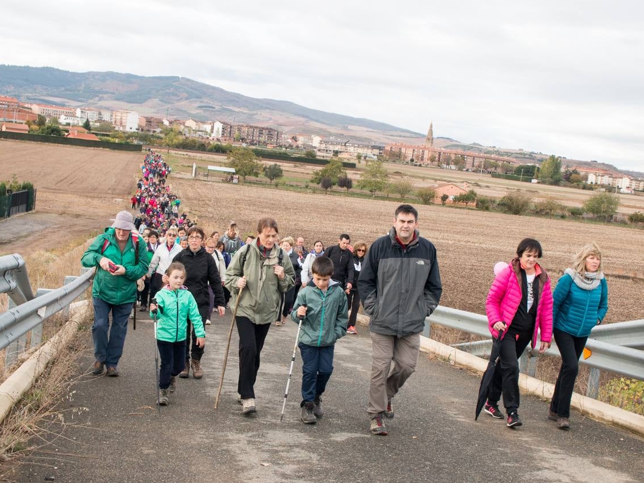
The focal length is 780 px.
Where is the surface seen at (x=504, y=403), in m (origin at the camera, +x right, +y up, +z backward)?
(1.74, -1.55, -7.41)

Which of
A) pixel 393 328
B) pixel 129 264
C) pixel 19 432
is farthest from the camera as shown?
pixel 129 264

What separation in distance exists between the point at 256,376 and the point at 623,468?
4.16 m

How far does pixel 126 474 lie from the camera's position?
5.19 metres

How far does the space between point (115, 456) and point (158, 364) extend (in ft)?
9.08

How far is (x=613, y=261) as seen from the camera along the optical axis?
4969 cm

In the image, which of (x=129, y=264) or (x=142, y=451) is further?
(x=129, y=264)

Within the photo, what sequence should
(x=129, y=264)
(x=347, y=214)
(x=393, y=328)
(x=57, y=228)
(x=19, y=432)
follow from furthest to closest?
(x=347, y=214) → (x=57, y=228) → (x=129, y=264) → (x=393, y=328) → (x=19, y=432)

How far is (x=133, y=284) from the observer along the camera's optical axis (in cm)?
853

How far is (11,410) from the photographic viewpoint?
6.00 meters

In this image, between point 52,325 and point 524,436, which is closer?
point 524,436

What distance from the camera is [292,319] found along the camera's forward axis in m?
7.35

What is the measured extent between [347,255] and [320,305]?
6.20 metres

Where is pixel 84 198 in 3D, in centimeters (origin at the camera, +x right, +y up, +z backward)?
(-1670, 304, -5501)

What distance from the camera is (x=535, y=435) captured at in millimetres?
7021

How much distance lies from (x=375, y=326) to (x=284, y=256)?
121 centimetres

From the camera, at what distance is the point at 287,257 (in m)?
7.56

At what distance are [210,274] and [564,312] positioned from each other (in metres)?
4.16

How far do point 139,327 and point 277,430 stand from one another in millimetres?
6060

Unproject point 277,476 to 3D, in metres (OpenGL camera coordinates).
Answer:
(-0.31, -1.63, -5.39)

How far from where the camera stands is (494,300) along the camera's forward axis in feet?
24.3

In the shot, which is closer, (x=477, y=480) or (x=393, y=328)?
(x=477, y=480)

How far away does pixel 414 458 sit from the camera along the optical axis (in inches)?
239
